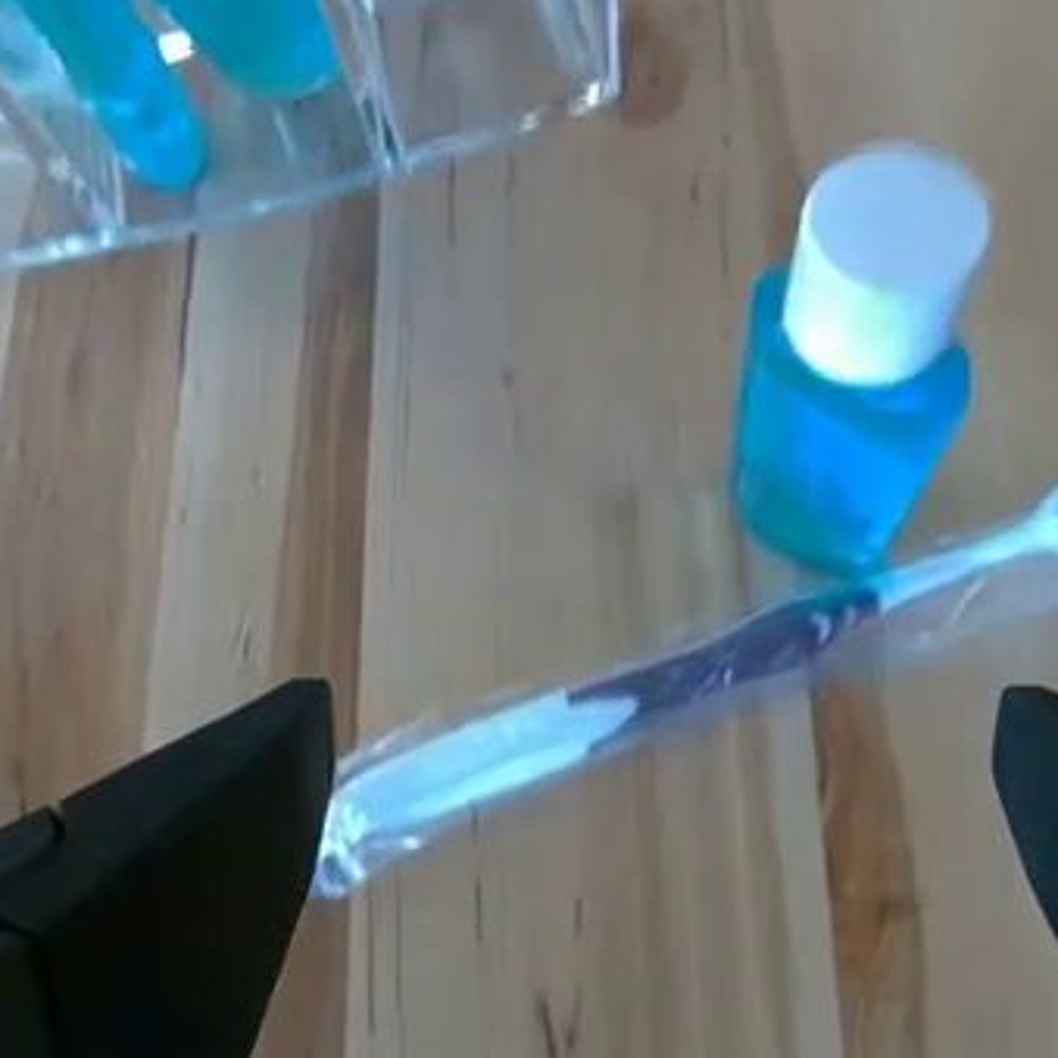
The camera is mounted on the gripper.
Give a pixel on the small blue bottle, and its distance along the optical axis in cm. (853, 372), 13.7 cm
Locate a wrapped toothbrush and estimate the distance from the camera (cm). (769, 644), 19.7 cm
